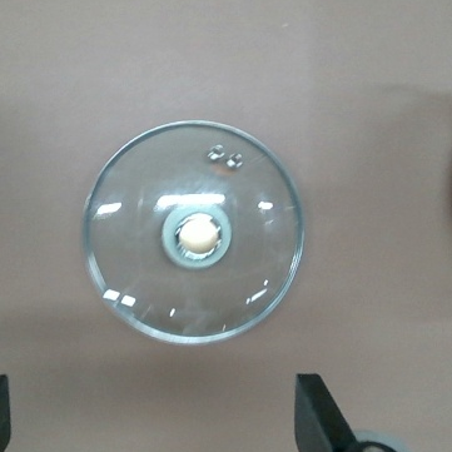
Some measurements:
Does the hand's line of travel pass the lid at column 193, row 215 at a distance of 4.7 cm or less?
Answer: Yes.
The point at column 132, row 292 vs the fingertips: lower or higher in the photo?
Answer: Higher.
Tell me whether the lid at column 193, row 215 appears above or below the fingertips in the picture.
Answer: Above.
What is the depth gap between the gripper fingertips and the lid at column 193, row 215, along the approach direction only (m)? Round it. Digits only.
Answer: 0.33
